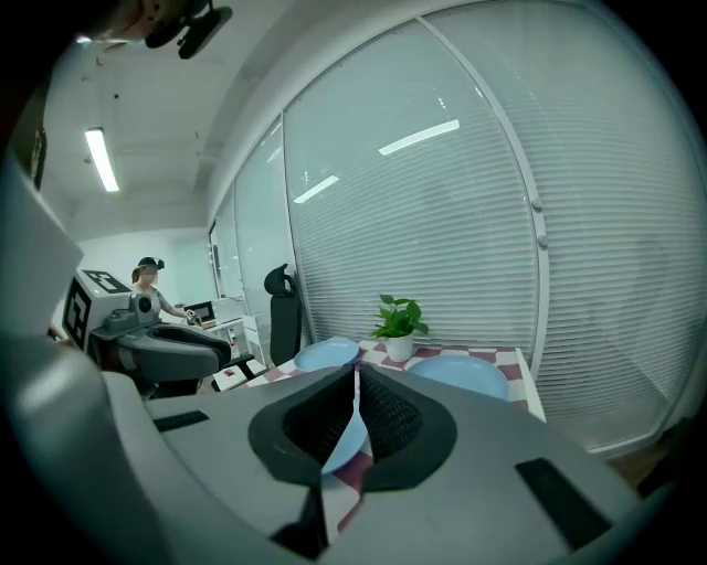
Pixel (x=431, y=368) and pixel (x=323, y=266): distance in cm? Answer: 68.5 centimetres
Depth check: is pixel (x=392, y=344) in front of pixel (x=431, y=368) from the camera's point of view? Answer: no
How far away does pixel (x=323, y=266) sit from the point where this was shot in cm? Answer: 87.7 centimetres
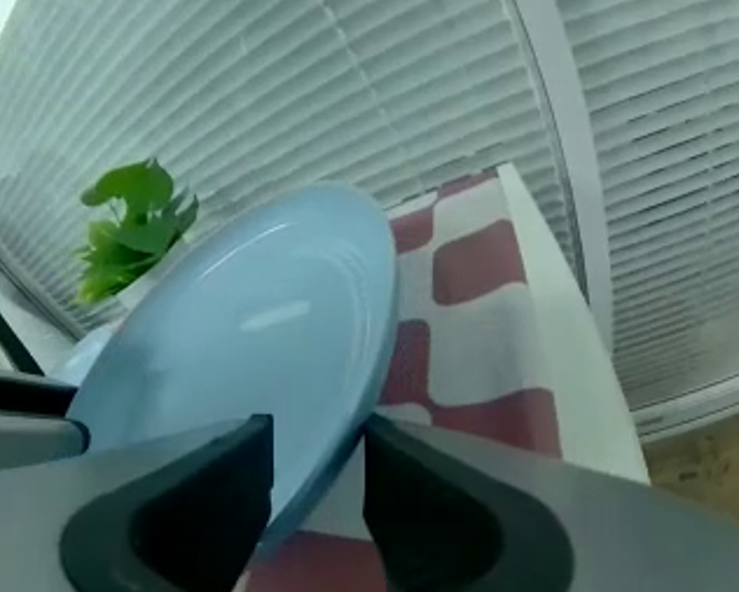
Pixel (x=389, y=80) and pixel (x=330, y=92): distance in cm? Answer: 6.3 centimetres
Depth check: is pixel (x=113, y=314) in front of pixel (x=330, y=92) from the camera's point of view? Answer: no
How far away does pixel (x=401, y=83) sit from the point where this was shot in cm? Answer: 31.6 centimetres
